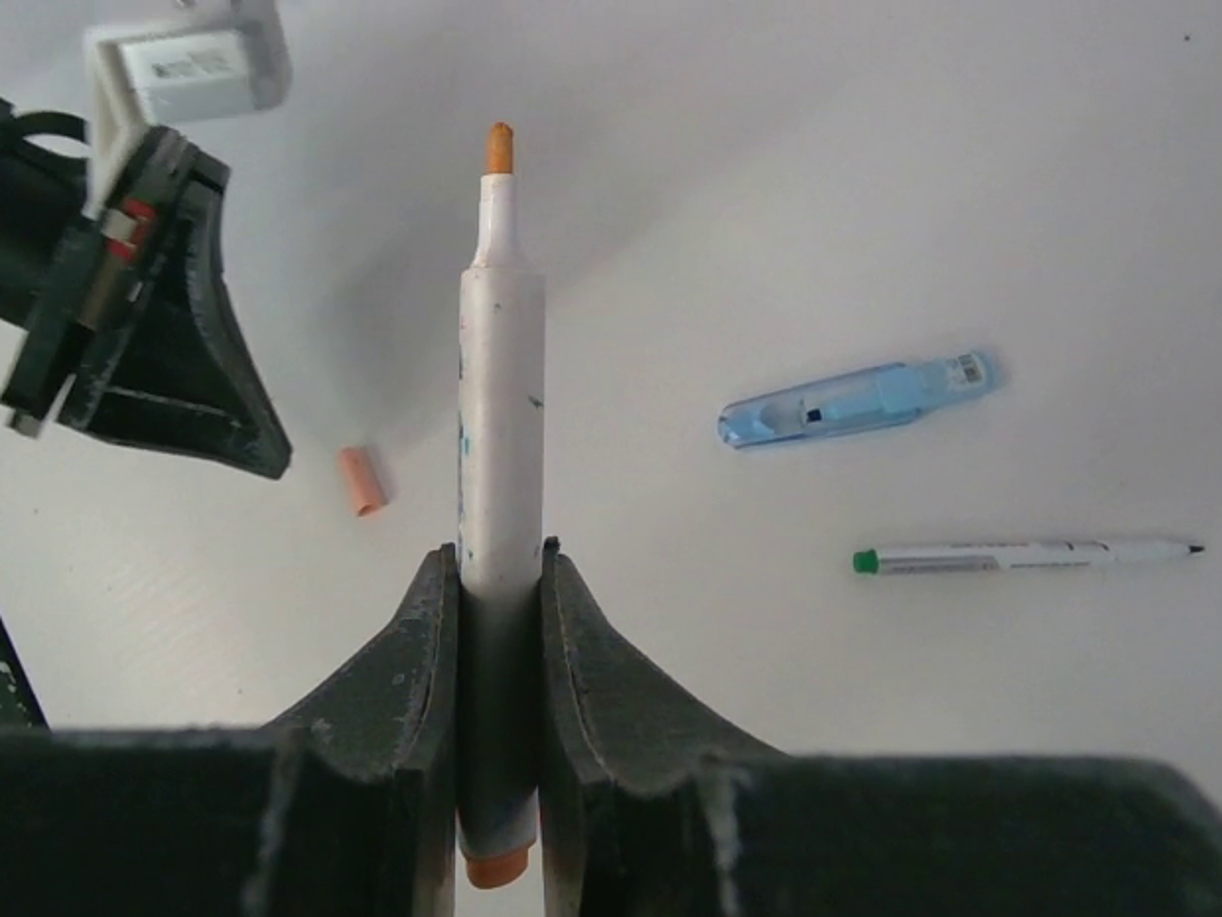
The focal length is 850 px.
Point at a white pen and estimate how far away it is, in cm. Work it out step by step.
Position in the image: (962, 557)
Edge pixels: (854, 561), (1202, 549)
Size in pixels = sqrt((1202 - 854)**2 + (561 - 549)**2) = 348 px
Real size ~ 13.7 cm
Depth = focal length * real size / size in pixels = 850 * 13.7 / 348 = 33.5 cm
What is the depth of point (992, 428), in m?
0.362
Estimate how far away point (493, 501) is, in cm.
11.9
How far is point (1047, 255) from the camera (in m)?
0.382
